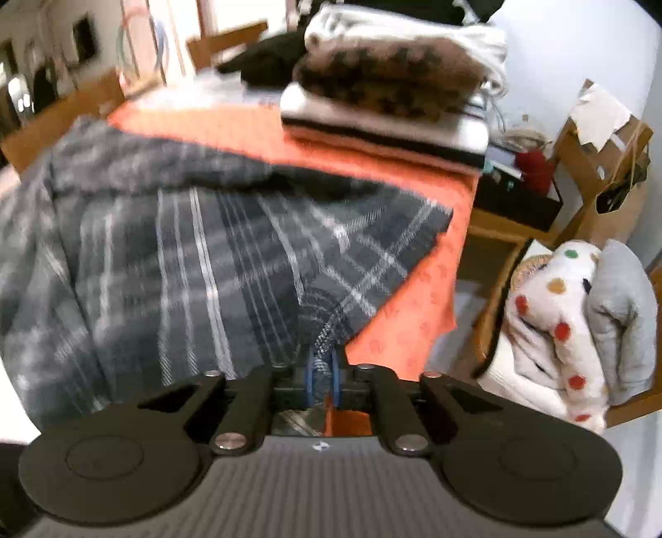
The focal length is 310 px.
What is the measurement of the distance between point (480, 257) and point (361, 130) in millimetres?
1096

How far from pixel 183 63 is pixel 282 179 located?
3016mm

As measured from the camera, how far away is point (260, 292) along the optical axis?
0.198m

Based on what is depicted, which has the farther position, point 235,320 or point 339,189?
point 339,189

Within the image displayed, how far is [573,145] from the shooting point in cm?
70.1

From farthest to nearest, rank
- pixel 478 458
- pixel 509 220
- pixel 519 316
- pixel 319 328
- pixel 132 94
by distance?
pixel 132 94 → pixel 509 220 → pixel 519 316 → pixel 319 328 → pixel 478 458

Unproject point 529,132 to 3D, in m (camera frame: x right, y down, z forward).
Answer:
(0.676, -0.478, 0.761)

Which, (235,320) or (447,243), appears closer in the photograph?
(235,320)

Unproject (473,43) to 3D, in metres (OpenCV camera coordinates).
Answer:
(0.229, -0.358, 0.326)

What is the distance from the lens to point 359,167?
12.91 inches

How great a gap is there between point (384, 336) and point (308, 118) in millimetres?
260

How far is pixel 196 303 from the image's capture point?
0.654 ft

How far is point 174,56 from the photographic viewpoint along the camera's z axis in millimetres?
2074

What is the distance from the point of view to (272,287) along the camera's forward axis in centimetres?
19.9

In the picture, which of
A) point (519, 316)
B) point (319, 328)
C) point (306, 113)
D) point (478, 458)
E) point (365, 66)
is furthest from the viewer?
point (519, 316)

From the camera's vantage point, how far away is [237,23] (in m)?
1.017

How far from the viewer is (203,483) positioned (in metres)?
0.041

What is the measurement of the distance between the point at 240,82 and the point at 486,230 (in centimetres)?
74.0

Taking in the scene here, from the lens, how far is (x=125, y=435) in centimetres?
4.9

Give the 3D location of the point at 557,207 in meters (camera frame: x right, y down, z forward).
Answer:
(0.674, -0.202, 0.684)

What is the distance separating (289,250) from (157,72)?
3.313 metres

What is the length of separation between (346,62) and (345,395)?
0.880 ft

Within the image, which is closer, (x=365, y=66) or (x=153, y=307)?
(x=153, y=307)
